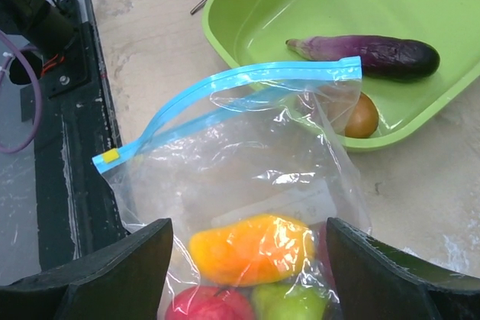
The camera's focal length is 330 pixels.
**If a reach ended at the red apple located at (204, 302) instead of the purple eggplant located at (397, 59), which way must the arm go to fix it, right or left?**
right

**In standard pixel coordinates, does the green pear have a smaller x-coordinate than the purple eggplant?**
yes

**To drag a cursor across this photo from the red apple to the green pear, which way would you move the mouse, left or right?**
right

